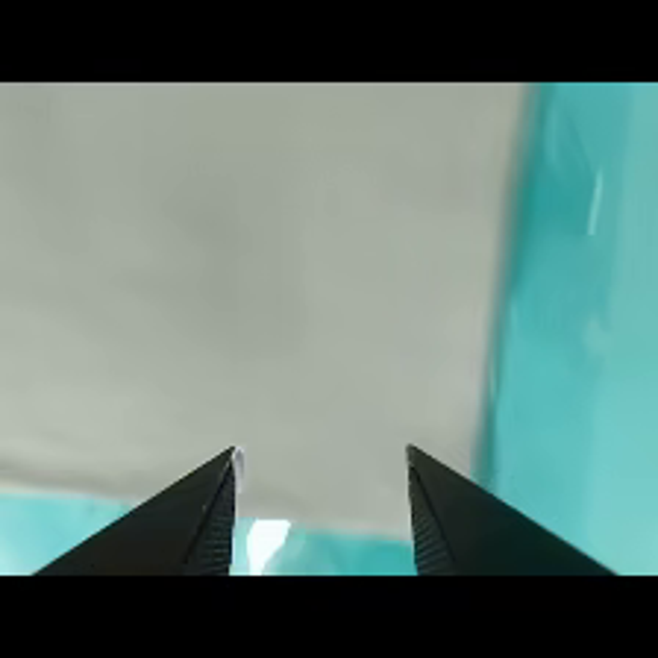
which is nearer, the spot at (459, 497) or the spot at (465, 283) -> It looks like the spot at (459, 497) is nearer.
For the spot at (180, 268) and the spot at (574, 192), how much farther from the camera is the first? Round it. -> Looks like 0.05 m.
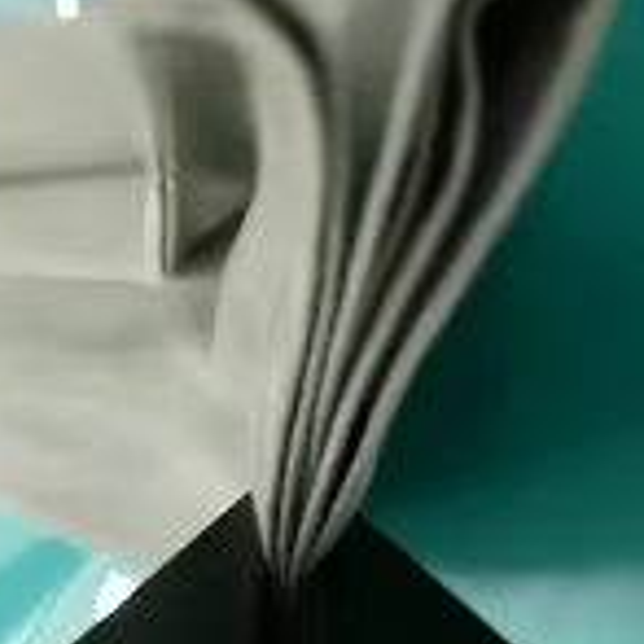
which is nearer, the spot at (365, 628) or the spot at (59, 637) -> It looks like the spot at (365, 628) is nearer.
